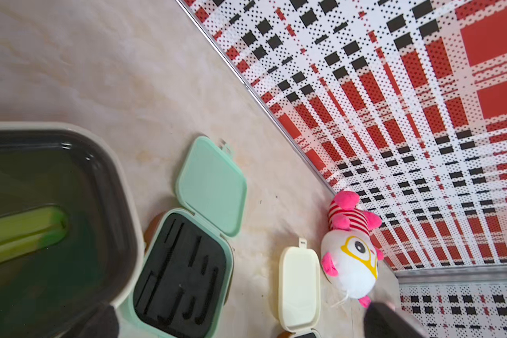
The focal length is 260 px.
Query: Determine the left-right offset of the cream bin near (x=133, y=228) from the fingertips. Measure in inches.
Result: left 2.8 in
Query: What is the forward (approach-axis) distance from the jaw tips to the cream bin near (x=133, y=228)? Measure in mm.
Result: about 81 mm
